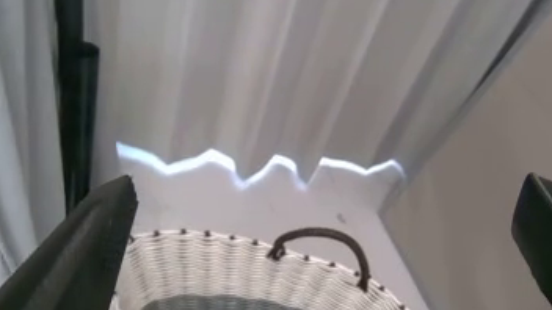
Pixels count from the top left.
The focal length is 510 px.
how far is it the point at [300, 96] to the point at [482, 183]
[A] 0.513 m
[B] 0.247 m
A
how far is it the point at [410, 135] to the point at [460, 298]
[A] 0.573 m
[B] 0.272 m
A
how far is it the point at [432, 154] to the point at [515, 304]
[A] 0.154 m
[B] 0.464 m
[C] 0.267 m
B
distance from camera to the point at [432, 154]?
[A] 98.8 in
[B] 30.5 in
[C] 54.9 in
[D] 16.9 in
C
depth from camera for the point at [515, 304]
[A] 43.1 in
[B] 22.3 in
A
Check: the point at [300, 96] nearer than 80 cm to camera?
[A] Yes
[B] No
B
